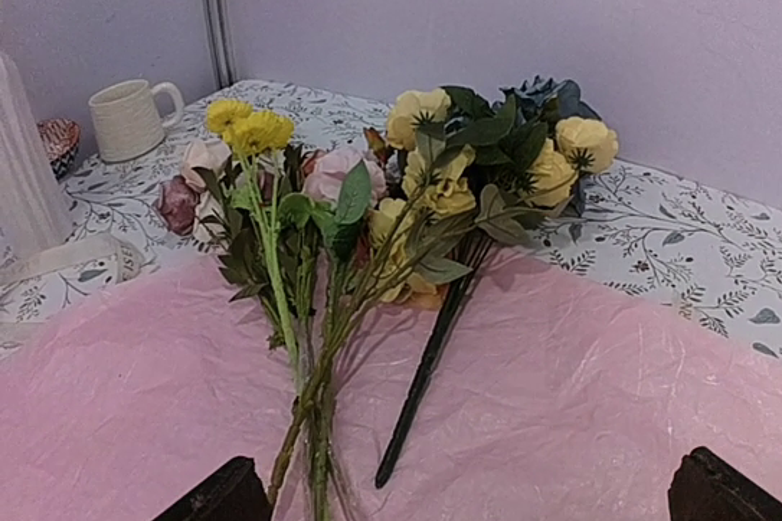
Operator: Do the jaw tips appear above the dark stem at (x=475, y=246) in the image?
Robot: no
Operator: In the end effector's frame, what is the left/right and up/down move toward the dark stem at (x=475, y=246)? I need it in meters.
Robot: right 0.010; down 0.082
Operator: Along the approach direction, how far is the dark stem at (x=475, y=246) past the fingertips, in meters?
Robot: 0.279
